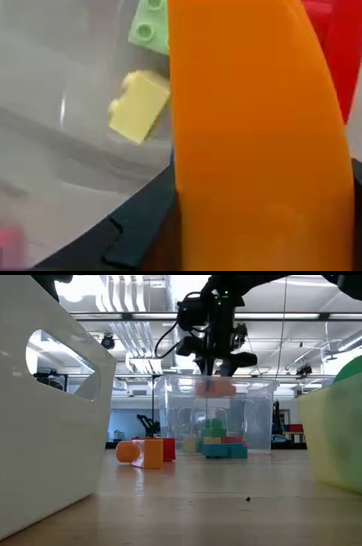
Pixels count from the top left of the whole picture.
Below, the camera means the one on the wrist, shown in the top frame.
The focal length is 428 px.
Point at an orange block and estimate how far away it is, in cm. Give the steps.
Position in the image: (258, 128)
Edges: (175, 154), (346, 147)
Size in pixels = √((346 − 175)² + (154 − 147)²) = 171 px
Physical size ≈ 3.5 cm
Depth = focal length × physical size ÷ size in pixels = 428 × 3.5 ÷ 171 = 8.8 cm
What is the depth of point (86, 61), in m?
0.245
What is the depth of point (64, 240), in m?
0.268
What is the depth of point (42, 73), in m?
0.248
